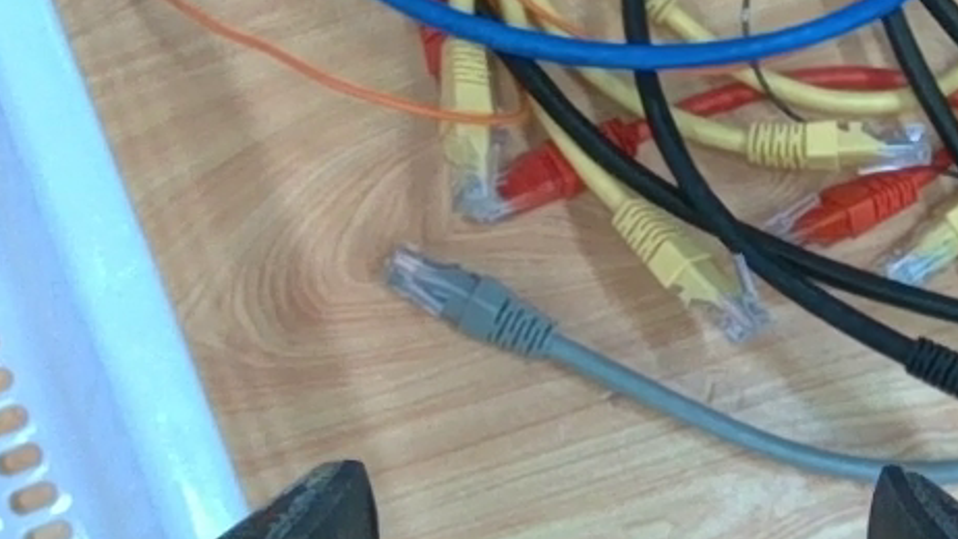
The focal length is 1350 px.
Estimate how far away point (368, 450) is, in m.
0.328
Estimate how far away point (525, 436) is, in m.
0.334
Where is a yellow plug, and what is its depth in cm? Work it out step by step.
Position in the image: (714, 287)
Opposite edges: (614, 212), (762, 326)
Size in the image = √((762 - 614)² + (326 - 212)²) = 187 px
True size ≈ 4.5 cm
Depth = focal length × true size / size in the image = 1350 × 4.5 / 187 = 32.5 cm
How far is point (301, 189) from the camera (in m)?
0.333
